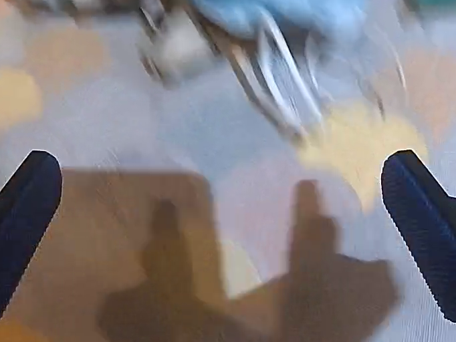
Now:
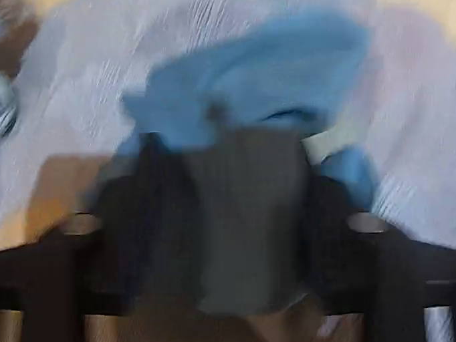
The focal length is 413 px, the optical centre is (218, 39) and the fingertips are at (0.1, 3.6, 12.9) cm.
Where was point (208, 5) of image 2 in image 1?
[138, 153]
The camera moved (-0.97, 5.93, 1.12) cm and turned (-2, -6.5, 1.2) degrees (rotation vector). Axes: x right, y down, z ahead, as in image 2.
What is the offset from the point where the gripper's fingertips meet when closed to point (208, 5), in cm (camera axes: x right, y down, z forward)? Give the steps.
Match in image 1: (138, 153)
Lens distortion: small
With the camera's turn undone = (138, 153) rotated by (2, 6.5, -1.2) degrees = (188, 137)
Parallax in y = 137 - 5 = 132 px
Pixels from centre = 137 - 39 = 98 px
Depth = (focal length * move down - pixels from centre * move ahead) / parallax = (413 * 5.93 - 98 * 1.12) / 132 = (2449.09 - 109.76) / 132 = 2339.33 / 132 = 17.7 cm
Right of the camera = (x - centre x) * depth / focal length = (208 - 218) * 17.7 / 413 = -0.4 cm
Down from the camera = (y - centre y) * depth / focal length = (5 - 39) * 17.7 / 413 = -1.5 cm
Offset = (right, down, depth) - fingertips = (-0.4, -1.5, 17.7) - (0.1, 3.6, 12.9) = (-0.5, -5.1, 4.8) cm
Would the fingertips close on that exact spot? no
